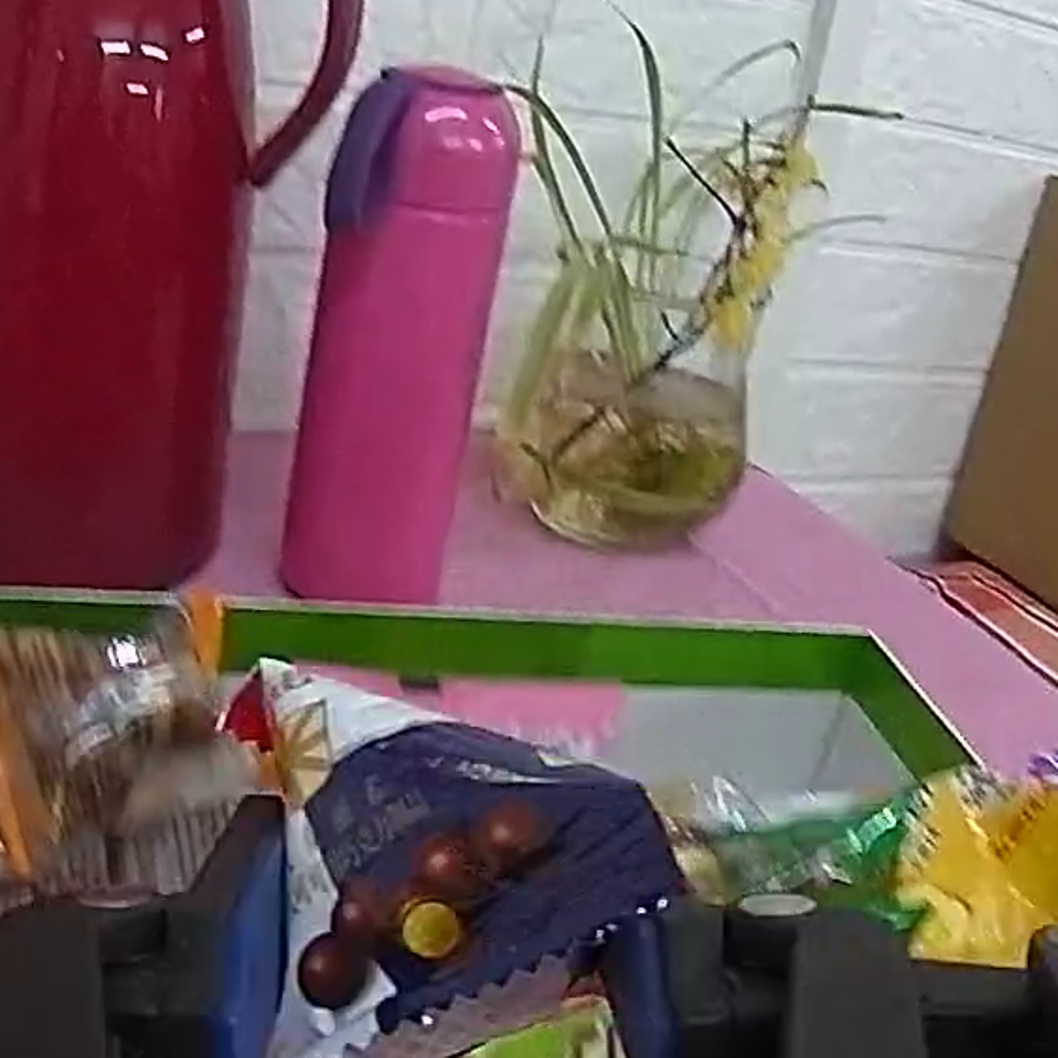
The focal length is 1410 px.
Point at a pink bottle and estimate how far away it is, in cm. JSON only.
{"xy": [403, 334], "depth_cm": 47.3}
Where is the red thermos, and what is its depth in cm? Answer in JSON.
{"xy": [112, 164], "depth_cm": 44.8}
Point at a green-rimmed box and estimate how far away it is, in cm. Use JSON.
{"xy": [563, 635], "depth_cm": 39.8}
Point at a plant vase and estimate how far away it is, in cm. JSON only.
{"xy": [629, 428], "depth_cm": 59.6}
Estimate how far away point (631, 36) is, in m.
0.637
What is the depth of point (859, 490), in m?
0.844
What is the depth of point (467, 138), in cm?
45.0
